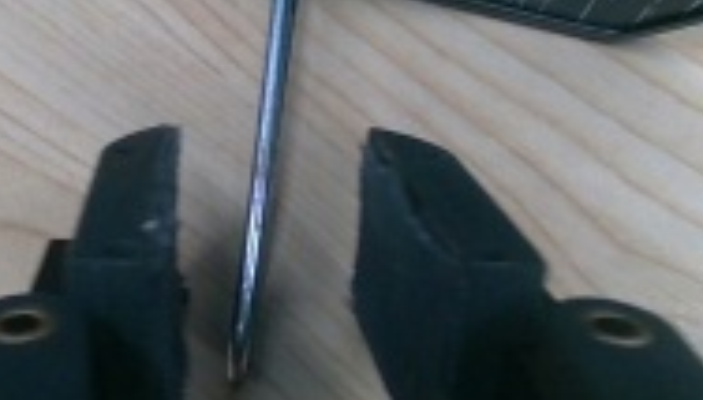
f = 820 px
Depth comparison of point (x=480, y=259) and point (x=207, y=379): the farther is point (x=207, y=379).
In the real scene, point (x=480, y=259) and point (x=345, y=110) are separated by 5.9 centimetres, point to point.
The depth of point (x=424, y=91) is 13.2 centimetres.
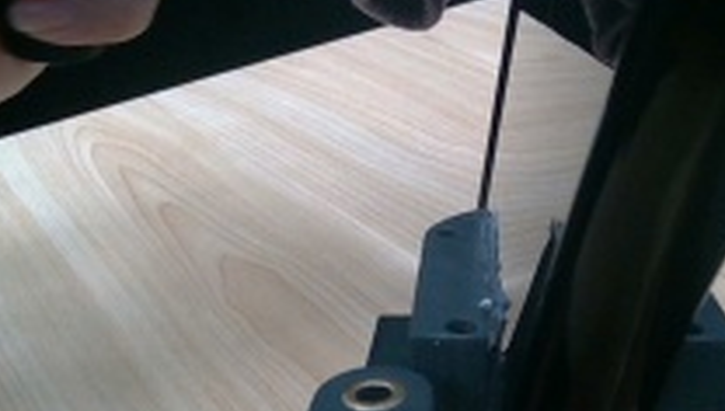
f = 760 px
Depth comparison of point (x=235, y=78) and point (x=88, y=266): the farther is point (x=235, y=78).
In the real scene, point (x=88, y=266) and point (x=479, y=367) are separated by 26.3 centimetres, point to point.
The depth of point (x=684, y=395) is 7.4 centimetres.
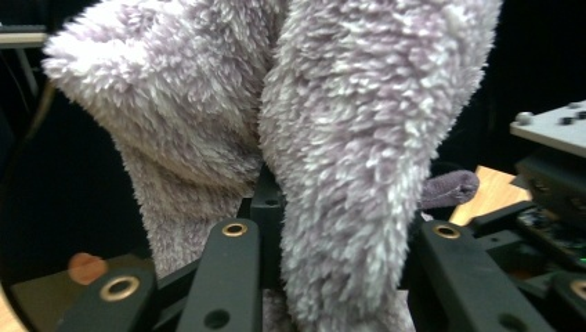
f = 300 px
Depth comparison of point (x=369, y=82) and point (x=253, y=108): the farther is point (x=253, y=108).
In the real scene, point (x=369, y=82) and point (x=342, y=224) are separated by 3.1 centimetres, point to point.
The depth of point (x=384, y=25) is 6.1 centimetres.
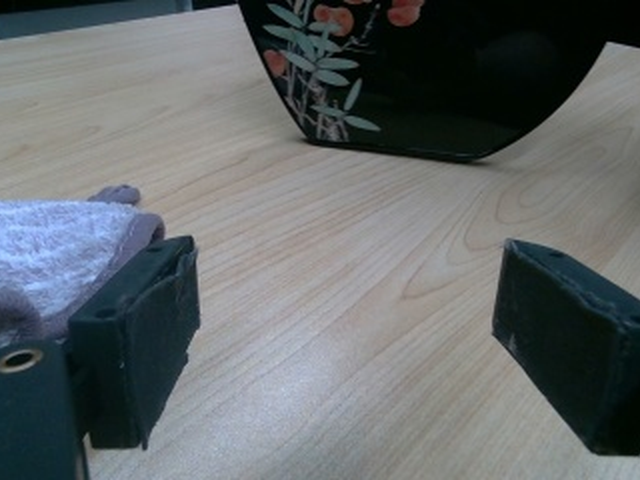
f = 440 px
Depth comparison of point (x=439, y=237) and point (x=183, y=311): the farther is point (x=439, y=237).
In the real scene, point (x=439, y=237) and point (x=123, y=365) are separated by 16.4 centimetres, point to point.
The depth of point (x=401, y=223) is 20.9 centimetres.
